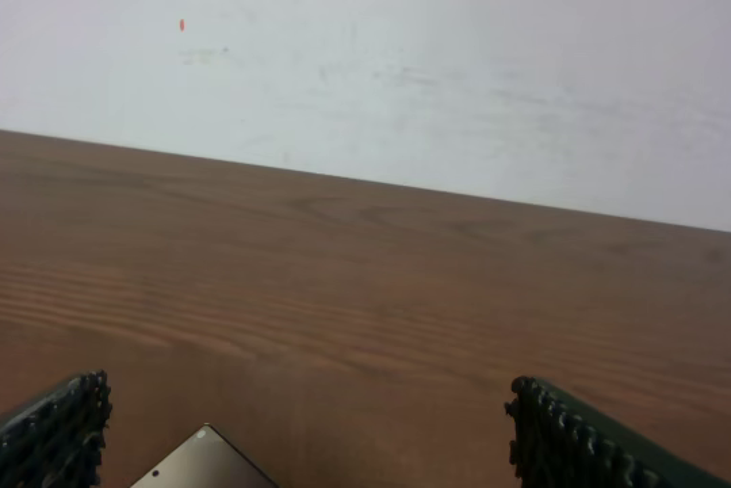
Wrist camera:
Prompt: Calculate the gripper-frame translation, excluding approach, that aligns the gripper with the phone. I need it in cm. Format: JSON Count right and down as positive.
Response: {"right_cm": -6.4, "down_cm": 14.8}

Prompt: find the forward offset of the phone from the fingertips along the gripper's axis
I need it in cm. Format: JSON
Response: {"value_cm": 9.6}

